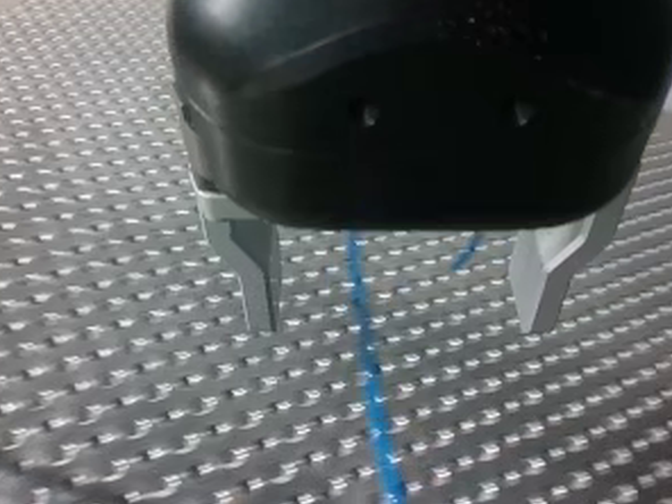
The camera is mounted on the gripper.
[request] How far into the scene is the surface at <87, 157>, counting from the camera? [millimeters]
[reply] Depth: 415 mm.
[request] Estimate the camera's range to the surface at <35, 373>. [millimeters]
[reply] Roughly 287 mm from the viewpoint.
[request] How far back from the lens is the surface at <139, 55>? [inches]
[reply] Approximately 21.2 in.
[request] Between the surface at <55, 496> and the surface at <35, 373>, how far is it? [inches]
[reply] Roughly 2.4 in.
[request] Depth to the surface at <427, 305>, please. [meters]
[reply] It's about 0.367 m away.
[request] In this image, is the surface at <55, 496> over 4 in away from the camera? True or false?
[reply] true
